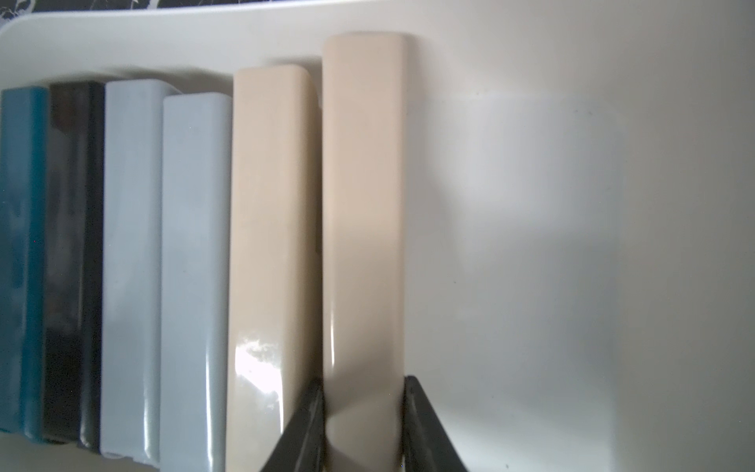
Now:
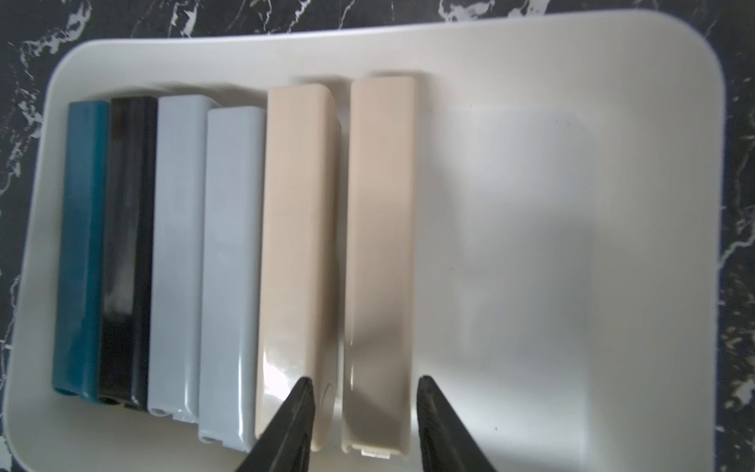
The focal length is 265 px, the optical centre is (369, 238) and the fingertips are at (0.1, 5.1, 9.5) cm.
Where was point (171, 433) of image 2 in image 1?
out of view
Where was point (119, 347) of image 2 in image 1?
[66, 381]
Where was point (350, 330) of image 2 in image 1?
[331, 361]
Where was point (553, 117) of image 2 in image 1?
[571, 107]
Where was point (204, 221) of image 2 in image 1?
[162, 230]
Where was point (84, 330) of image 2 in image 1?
[24, 361]
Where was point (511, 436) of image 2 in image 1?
out of view
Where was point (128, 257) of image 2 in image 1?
[74, 275]
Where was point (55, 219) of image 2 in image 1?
out of view
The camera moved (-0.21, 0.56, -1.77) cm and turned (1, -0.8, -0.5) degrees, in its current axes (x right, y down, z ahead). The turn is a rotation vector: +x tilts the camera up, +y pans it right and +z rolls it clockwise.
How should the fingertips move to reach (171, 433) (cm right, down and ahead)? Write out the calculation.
Match in image 1: out of view, so can't triangulate
Depth ≈ 11.8 cm
Right of the camera ≈ -8.8 cm
Down from the camera ≈ 8.1 cm
From the fingertips = (right, down, depth) − fingertips = (-8.8, 8.1, 11.8) − (0.1, 5.1, 9.5) = (-8.9, 3.0, 2.3) cm
Is that point where the fingertips would close? no
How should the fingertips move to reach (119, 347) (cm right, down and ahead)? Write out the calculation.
Match in image 1: (66, 381)
Lens distortion: small
Corrected for the turn = (66, 381) rotated by (-1, 0.8, 0.5) degrees = (70, 382)
Shift in x = 70 − 119 = -49 px
Pixels from centre = 70 − 369 = -299 px
Depth = (focal length × move right − pixels from centre × move ahead) / shift = (265 × (-0.21) − (-299) × (-1.77)) / (-49) = (-55.65 − 529.23) / (-49) = -584.88 / (-49) = 11.9 cm
Right of the camera ≈ -11.2 cm
Down from the camera ≈ 4.6 cm
From the fingertips = (right, down, depth) − fingertips = (-11.2, 4.6, 11.9) − (0.1, 5.1, 9.5) = (-11.3, -0.5, 2.4) cm
Is that point where the fingertips would close? no
